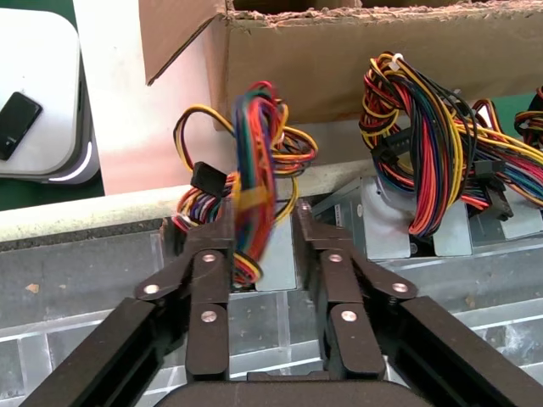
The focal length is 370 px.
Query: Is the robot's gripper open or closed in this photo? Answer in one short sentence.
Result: The gripper is open, with a gap between its two fingers.
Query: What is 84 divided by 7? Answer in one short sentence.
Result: 84 divided by 7 is 12.
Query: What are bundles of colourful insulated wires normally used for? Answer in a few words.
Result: Carrying electrical power or signals
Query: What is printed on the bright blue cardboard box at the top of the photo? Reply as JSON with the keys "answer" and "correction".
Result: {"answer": null, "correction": "The cardboard box is brown, not bright blue, and no printing can be seen on it."}
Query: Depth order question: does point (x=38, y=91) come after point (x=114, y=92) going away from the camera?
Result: Yes.
